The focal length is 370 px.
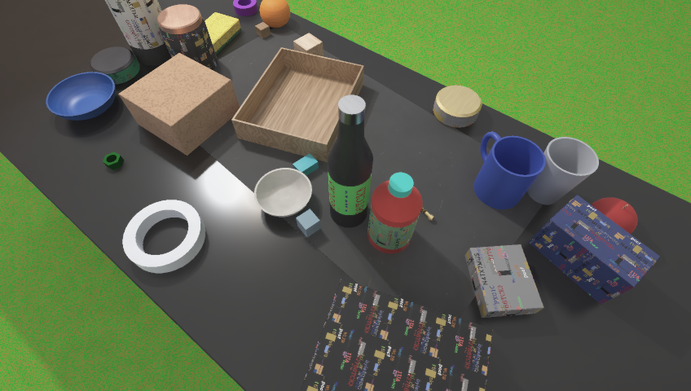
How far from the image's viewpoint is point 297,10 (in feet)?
7.164

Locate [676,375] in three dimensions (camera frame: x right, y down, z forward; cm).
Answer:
(42.2, 22.9, 47.4)

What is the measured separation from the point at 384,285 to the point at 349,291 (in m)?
0.086

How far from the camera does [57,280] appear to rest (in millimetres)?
1287

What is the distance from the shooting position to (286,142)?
0.645m

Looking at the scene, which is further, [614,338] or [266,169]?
[266,169]

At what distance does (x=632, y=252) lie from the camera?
48.7 centimetres

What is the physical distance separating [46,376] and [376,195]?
1262 millimetres

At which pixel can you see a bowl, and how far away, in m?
(283, 192), 0.615 m

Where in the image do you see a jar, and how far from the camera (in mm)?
[187,34], 694 mm

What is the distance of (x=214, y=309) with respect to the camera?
20.28 inches

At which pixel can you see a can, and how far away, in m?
(457, 106), 0.683 m

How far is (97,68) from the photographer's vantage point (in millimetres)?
735

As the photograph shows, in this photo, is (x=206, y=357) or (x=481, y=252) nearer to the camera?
(x=481, y=252)

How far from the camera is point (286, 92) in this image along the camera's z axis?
2.448 ft

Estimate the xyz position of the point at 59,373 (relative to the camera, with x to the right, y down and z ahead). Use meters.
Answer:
(-0.870, 0.541, 1.130)

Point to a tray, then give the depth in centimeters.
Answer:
(297, 103), 73.0 centimeters

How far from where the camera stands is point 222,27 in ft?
2.695

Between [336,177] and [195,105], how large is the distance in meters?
0.306

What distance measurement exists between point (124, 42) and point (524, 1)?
7.503ft

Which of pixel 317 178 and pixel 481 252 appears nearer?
pixel 481 252
